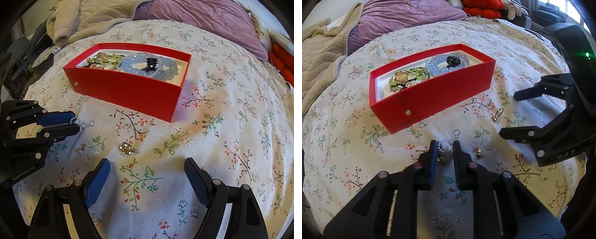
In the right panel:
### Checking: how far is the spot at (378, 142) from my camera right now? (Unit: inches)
5.2in

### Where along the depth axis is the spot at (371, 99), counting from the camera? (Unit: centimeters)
10.7cm

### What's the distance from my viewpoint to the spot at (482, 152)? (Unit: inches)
4.9in

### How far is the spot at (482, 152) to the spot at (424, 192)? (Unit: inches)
3.2in

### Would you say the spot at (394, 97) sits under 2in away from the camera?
nope

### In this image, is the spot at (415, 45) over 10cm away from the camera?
yep

